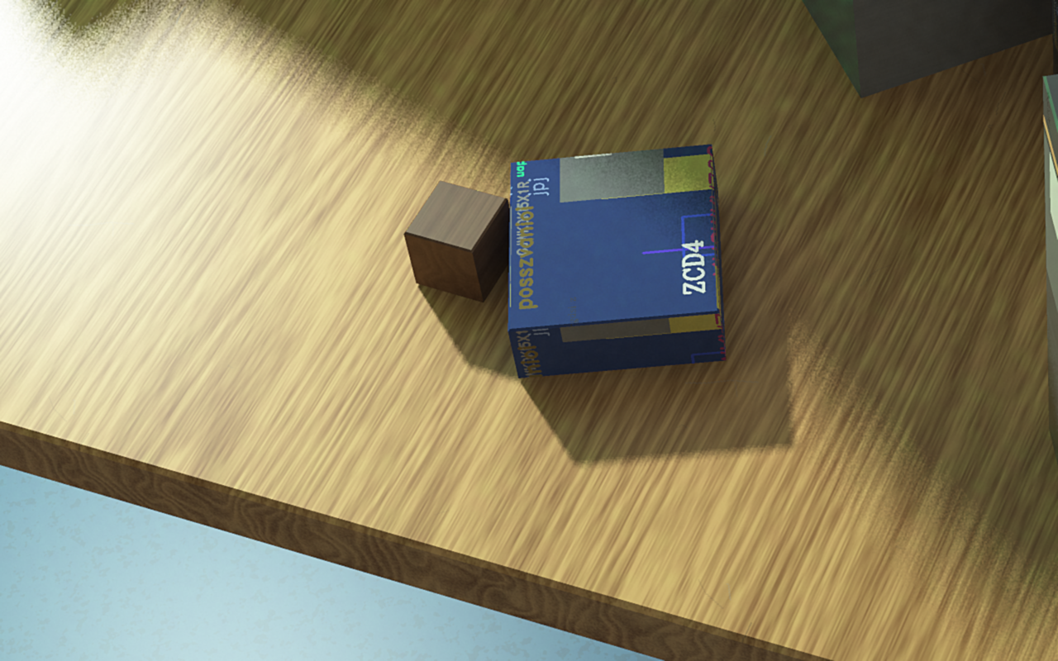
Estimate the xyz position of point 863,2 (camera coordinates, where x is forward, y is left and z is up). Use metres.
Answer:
(1.153, -0.129, 0.126)

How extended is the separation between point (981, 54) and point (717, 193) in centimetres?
12.6

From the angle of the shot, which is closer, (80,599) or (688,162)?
(688,162)

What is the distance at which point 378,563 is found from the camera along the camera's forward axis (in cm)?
109.5

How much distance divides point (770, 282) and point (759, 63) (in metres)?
0.120

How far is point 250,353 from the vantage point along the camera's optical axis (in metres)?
1.147

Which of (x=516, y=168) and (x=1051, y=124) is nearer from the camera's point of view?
(x=1051, y=124)

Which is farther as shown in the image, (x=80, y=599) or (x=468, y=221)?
(x=80, y=599)

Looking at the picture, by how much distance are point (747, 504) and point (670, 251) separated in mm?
105

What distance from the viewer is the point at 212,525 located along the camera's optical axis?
1127 millimetres

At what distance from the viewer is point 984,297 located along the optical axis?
111.3 centimetres

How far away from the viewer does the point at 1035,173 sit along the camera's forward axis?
1.151 meters

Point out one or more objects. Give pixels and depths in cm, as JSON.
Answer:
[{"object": "block", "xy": [459, 240], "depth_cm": 112.9}]

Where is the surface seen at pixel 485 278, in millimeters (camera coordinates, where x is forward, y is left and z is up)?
(1141, 17, 20)

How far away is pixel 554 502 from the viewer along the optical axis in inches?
42.44

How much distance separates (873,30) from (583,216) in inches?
5.50

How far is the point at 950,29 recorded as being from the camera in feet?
3.868

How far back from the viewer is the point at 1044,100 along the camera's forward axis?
0.942m
